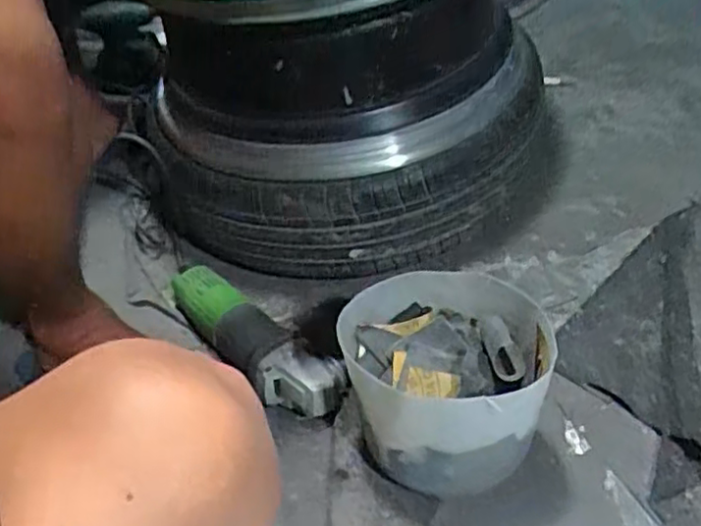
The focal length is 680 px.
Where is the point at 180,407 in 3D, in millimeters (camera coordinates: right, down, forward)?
(-62, 53, 250)

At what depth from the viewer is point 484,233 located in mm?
814

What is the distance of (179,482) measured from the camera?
0.24 m

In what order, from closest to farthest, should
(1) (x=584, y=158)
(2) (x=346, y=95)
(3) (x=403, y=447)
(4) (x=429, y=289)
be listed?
(3) (x=403, y=447) < (4) (x=429, y=289) < (2) (x=346, y=95) < (1) (x=584, y=158)

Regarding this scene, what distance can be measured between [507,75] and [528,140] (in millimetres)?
88

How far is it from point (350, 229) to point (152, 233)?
0.37m

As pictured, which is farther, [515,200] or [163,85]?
[163,85]

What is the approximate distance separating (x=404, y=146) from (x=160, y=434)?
536 mm

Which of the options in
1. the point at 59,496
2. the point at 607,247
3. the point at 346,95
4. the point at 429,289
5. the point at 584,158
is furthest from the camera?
the point at 584,158

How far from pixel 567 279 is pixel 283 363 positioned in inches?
13.41

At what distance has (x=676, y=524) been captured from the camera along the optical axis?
57.4 cm

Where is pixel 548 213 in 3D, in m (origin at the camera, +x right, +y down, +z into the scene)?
(0.245, -0.061, 0.845)

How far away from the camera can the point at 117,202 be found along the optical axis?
41.64 inches

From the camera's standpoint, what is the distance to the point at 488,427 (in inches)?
20.63

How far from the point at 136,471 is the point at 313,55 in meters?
0.53

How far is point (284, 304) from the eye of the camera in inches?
33.05

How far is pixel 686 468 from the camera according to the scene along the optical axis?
0.60 metres

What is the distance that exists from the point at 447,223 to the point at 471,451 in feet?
0.98

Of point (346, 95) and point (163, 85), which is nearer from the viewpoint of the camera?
point (346, 95)

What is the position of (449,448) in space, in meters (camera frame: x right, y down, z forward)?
(0.078, 0.148, 0.543)

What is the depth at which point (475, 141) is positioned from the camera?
0.74 metres

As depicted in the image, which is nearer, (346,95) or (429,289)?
(429,289)

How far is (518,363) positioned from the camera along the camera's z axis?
0.58m
